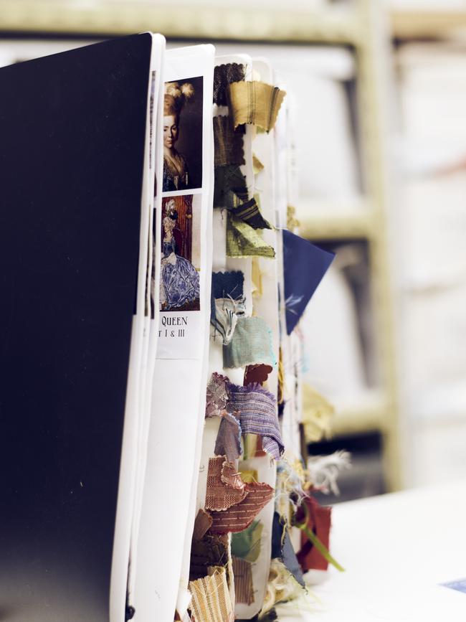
farther from lens, the point at (99,275) or the pinned fabric sample at (301,274) = pinned fabric sample at (301,274)
distance between the gold fabric swatch at (254,103) and the plaid fabric swatch at (257,415) (centimetres) = 17
estimated depth of the gold fabric swatch at (254,103) (centimetres) = 52
the printed portrait of woman at (182,135) distance from lens (centimetres) = 51
estimated depth of the plaid fabric swatch at (257,415) (centimetres) = 52
